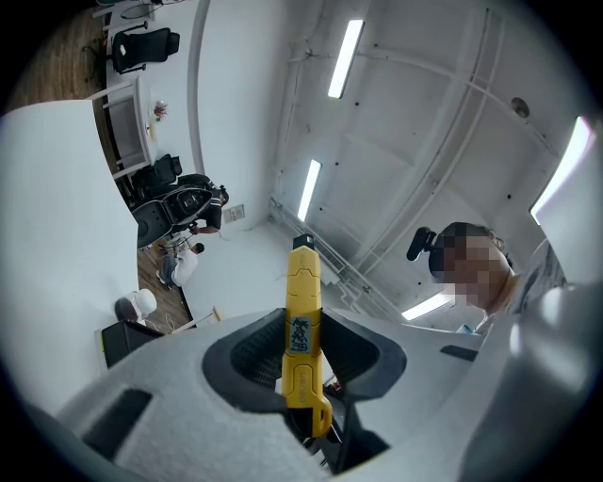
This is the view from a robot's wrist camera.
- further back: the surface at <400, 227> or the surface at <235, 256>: surface at <235, 256>
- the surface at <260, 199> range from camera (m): 3.57
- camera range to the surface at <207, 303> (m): 2.44
